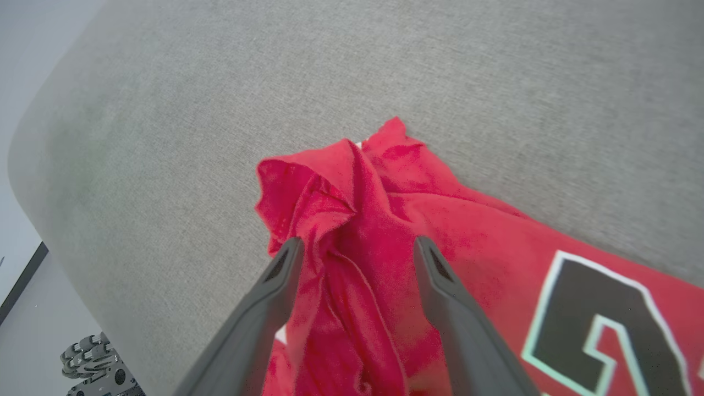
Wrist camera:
Pixel (110, 229) has a depth from the camera of 24.1 centimetres.
From pixel (434, 143) to pixel (493, 238) it is 6.7 centimetres.
Subtracting the depth of pixel (493, 238) from that of pixel (434, 143) gives 3.4 centimetres.
The scene depth at pixel (282, 72) is 21.8 centimetres.
Looking through the camera, pixel (423, 70) is about 18.6 centimetres away.
Pixel (132, 281) has a depth from the camera of 22.0 centimetres.
The image puts pixel (185, 324) at a depth of 19.4 centimetres.
